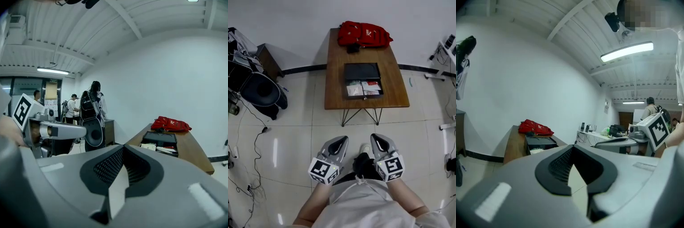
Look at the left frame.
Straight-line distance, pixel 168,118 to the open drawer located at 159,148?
647 millimetres.
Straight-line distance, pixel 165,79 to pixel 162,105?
464 millimetres.
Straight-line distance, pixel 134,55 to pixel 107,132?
1893 millimetres.
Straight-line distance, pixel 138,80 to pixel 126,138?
1301 millimetres.
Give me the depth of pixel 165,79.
884 millimetres.
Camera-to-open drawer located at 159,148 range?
359 millimetres.
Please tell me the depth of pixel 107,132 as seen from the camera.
1659 millimetres.
